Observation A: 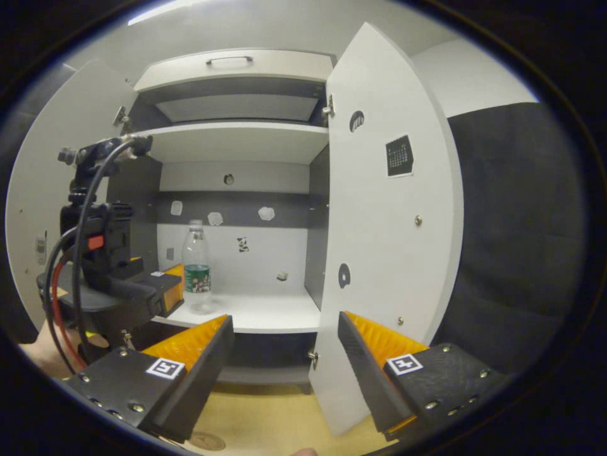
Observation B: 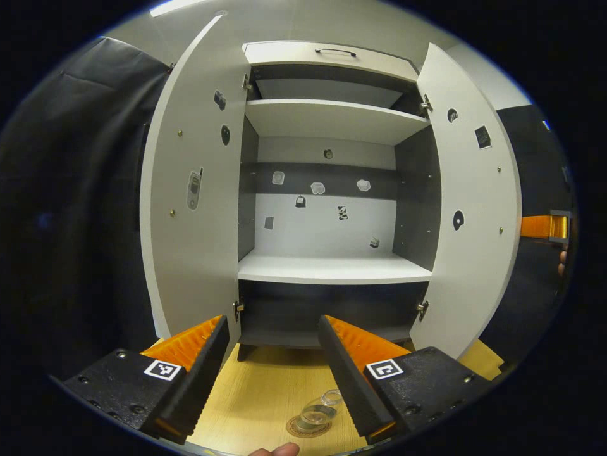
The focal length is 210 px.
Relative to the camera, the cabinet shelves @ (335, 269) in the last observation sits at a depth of 48 centimetres.
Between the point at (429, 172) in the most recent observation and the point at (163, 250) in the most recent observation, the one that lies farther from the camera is the point at (429, 172) in the most recent observation.
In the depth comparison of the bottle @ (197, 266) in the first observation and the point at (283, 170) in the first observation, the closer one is the bottle @ (197, 266) in the first observation.
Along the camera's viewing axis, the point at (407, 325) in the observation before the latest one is 14 centimetres out.
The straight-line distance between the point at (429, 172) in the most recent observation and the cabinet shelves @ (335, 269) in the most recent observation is 39 centimetres.
